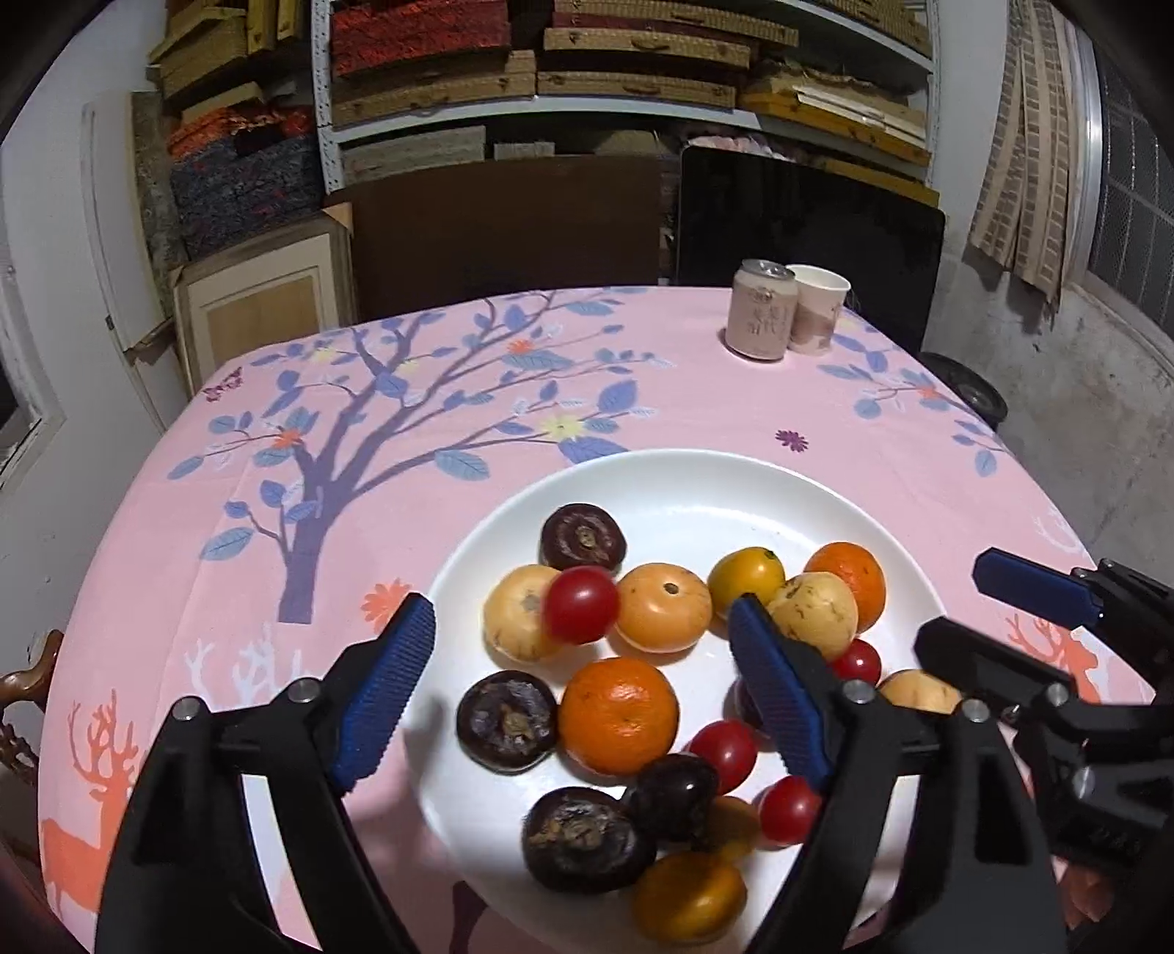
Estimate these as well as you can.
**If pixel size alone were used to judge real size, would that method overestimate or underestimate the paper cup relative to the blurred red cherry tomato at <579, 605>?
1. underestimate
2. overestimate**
1

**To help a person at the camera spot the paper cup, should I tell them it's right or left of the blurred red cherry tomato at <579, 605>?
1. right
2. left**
1

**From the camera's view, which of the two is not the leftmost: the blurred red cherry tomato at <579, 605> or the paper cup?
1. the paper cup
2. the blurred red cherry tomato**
1

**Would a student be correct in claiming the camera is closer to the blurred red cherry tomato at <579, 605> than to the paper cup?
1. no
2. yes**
2

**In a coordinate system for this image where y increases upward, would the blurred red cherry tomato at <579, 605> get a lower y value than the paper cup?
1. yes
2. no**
1

